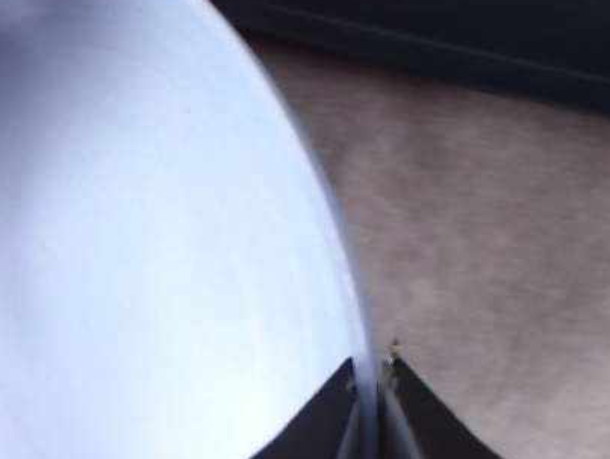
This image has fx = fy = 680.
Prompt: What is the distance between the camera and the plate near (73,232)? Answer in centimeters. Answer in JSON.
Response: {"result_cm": 18.1}

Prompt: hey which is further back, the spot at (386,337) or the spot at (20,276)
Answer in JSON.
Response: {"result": "spot at (386,337)"}

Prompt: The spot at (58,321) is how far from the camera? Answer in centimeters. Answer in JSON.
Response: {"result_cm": 18.9}

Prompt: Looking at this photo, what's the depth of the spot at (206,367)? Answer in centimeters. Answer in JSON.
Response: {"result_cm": 16.5}

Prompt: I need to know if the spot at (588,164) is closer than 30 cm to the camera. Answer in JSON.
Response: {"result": true}

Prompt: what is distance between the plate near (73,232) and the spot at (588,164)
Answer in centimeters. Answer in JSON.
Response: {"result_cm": 15.2}

